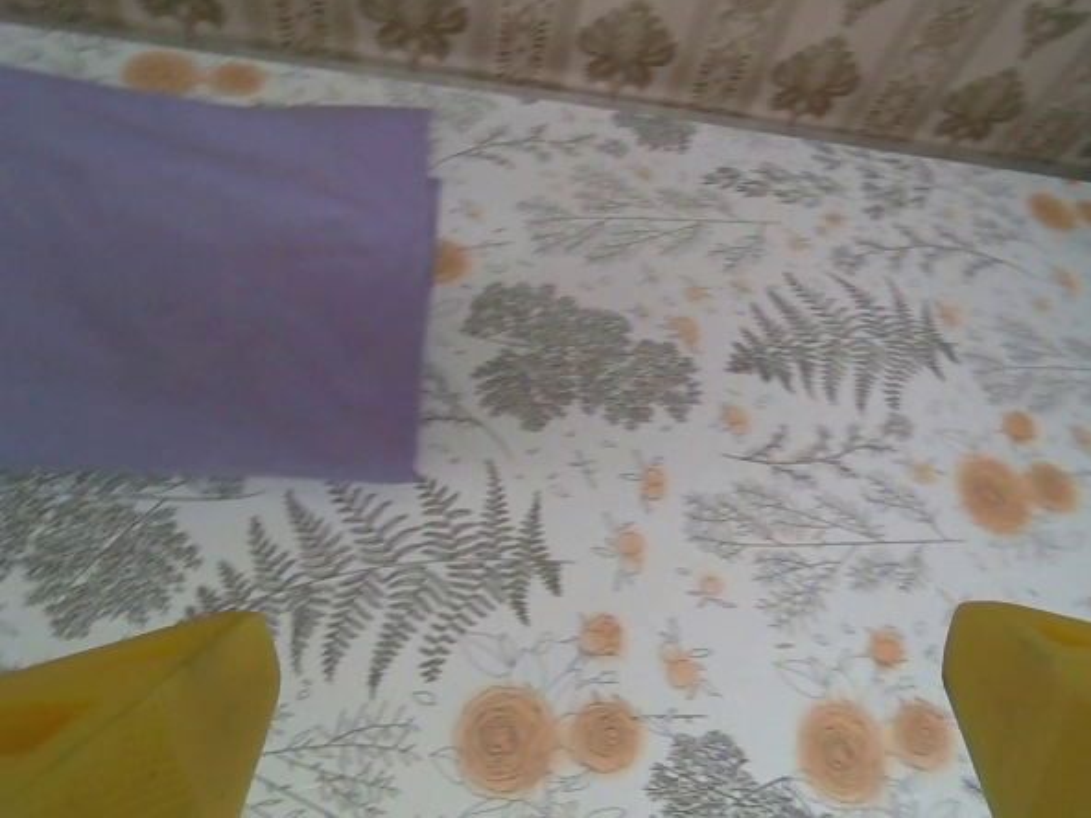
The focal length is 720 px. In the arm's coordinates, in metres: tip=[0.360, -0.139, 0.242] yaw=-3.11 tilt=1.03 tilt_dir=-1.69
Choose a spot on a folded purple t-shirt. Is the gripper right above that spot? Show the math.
Folded purple t-shirt: pixel (205, 273)
Where the gripper would land: (471, 762)
Offset right in the image ≈ -0.145 m
Offset up in the image ≈ 0.200 m
Image right, in the arm's axes = (cos(yaw), sin(yaw)) = (cos(-3.11), sin(-3.11)) = (-1.000, -0.032)
Image up, in the arm's axes = (-sin(yaw), cos(yaw)) = (0.032, -1.000)
Move = offset right × image right + offset up × image up = -0.145 × (-1.000, -0.032) + 0.200 × (0.032, -1.000) = (0.151, -0.195) m
Goal = tip + move = (0.360, -0.139) + (0.151, -0.195) = (0.511, -0.334) m
Distance to move = √(0.151² + (-0.195)²) = 0.247 m
Lined up (within 0.02 m)? 0.247 ≥ 0.02, so no
